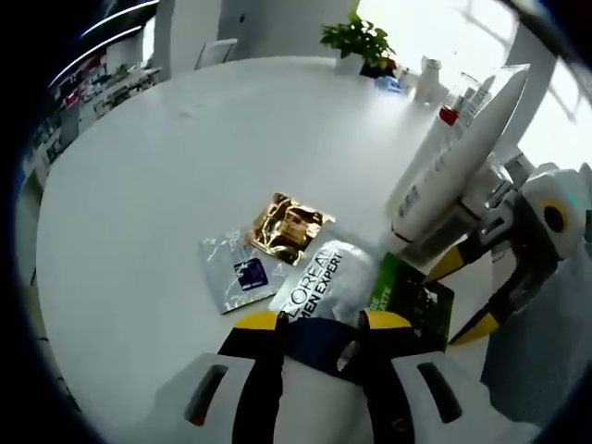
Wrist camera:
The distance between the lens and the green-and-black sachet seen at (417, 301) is 14.7 centimeters.
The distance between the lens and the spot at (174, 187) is 17.1 centimeters.
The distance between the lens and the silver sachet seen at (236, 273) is 13.8 centimeters.
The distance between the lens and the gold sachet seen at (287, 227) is 16.9 centimeters.
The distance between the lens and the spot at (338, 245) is 16.8 centimeters.
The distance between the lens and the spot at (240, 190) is 18.4 centimeters.
